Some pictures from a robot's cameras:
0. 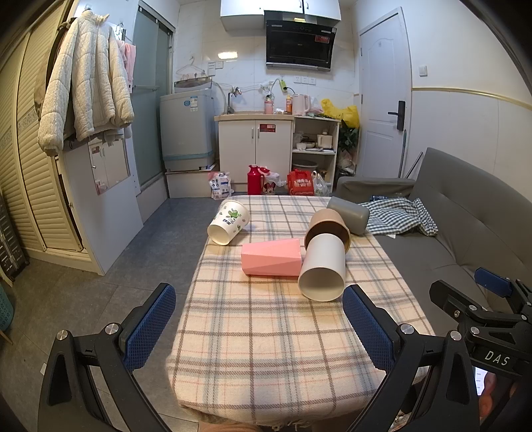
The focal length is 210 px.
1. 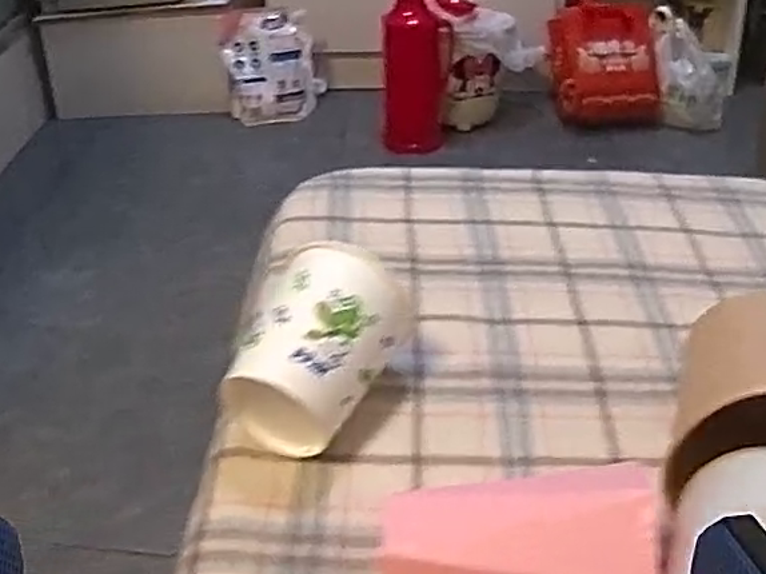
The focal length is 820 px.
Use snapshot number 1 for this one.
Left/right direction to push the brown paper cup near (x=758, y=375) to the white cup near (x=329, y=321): left.
